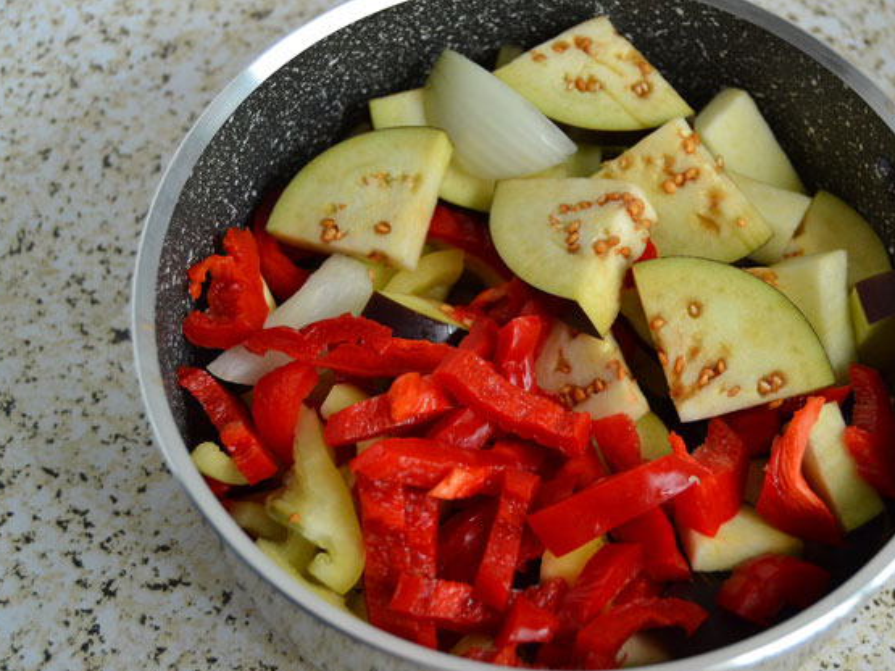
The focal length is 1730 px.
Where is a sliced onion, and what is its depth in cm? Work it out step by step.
Location: (302, 312)
Edges: (220, 378), (365, 265)
Span in the image = sqrt((365 - 220)**2 + (378 - 265)**2) = 184 px
True span ~ 4.8 cm
Distance = focal length * true span / span in the image = 1730 * 4.8 / 184 = 45.1 cm
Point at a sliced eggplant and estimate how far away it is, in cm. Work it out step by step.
Location: (726, 337)
Edges: (634, 279), (815, 389)
Span in the image = sqrt((815 - 634)**2 + (389 - 279)**2) = 212 px
True span ~ 5.4 cm
Distance = focal length * true span / span in the image = 1730 * 5.4 / 212 = 44.1 cm
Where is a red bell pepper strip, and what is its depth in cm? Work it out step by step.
Location: (350, 347)
Edges: (245, 339), (444, 357)
Span in the image = sqrt((444 - 245)**2 + (357 - 339)**2) = 200 px
True span ~ 5.0 cm
Distance = focal length * true span / span in the image = 1730 * 5.0 / 200 = 43.2 cm
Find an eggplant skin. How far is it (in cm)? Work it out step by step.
Location: (412, 318)
Edges: (368, 302), (462, 337)
Span in the image = sqrt((462 - 368)**2 + (337 - 302)**2) = 100 px
True span ~ 2.6 cm
Distance = focal length * true span / span in the image = 1730 * 2.6 / 100 = 45.0 cm
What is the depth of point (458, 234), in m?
0.481
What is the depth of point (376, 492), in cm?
41.3
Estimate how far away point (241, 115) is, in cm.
45.7
